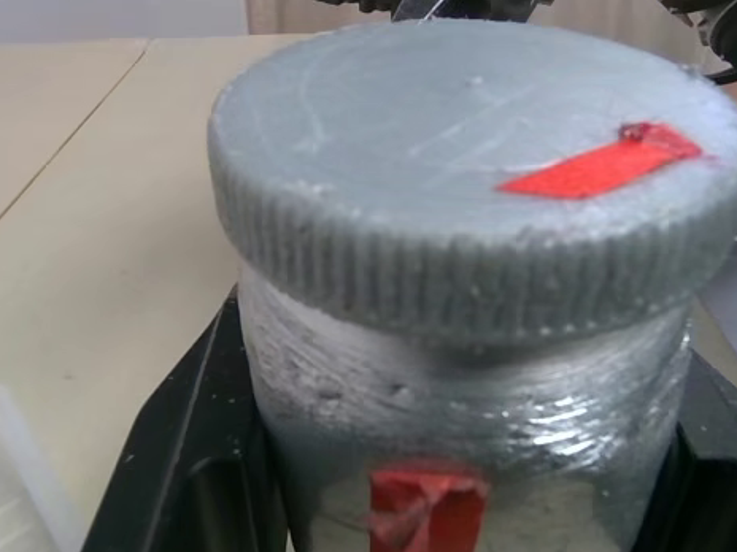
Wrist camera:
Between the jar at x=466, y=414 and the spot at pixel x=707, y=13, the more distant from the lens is the spot at pixel x=707, y=13.
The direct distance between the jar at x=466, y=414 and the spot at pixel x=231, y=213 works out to 2.7 centimetres.
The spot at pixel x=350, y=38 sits 6.7 centimetres from the camera.
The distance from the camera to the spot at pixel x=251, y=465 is 6.2 centimetres.
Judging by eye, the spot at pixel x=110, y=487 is 6.0 centimetres from the camera.
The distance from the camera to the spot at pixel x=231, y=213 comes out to 5.3 centimetres.
